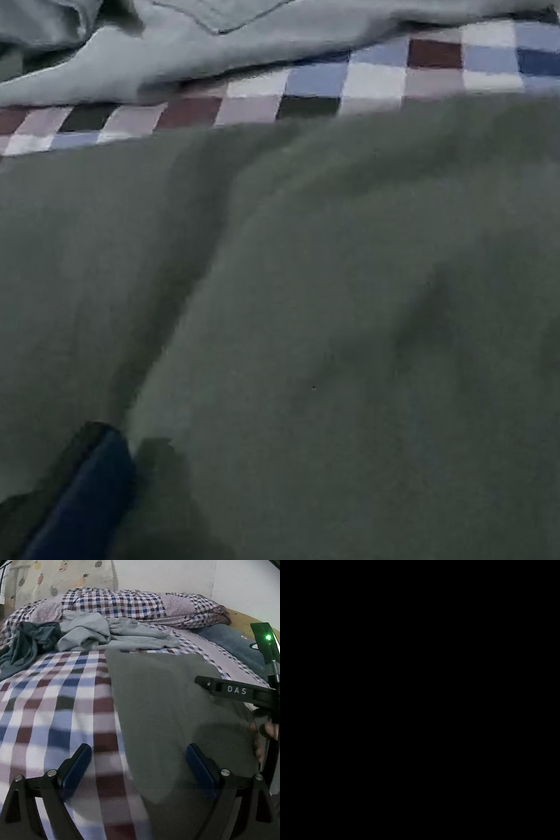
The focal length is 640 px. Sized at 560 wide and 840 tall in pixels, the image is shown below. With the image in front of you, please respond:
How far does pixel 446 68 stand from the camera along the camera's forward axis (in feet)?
0.852

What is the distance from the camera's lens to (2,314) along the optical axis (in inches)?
5.82

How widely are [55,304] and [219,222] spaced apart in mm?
45

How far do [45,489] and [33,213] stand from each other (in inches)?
3.88

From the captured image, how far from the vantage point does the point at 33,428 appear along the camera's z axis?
127 mm

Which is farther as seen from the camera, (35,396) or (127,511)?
(35,396)

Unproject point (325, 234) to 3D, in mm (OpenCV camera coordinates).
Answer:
(10, -10, 146)

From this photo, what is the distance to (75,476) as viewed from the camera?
0.322ft

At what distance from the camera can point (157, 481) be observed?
11.6 centimetres

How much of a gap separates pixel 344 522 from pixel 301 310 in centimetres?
4.5

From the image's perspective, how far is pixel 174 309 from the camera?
0.470ft

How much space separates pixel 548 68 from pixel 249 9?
0.144 metres

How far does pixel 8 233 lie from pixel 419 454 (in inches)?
4.87

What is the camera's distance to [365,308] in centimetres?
13.0

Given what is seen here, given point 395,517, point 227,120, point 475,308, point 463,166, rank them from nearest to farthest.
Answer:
point 395,517 → point 475,308 → point 463,166 → point 227,120

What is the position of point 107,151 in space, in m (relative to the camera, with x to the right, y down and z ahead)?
(-0.053, -0.038, 0.188)

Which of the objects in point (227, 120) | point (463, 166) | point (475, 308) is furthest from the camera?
point (227, 120)

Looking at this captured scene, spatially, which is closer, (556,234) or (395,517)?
(395,517)

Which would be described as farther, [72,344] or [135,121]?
[135,121]

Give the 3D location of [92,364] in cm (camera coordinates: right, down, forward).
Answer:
(-4.2, 1.9, 13.6)

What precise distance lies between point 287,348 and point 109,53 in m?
0.217

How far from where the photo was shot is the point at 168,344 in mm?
137

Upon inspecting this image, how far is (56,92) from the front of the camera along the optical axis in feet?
0.927
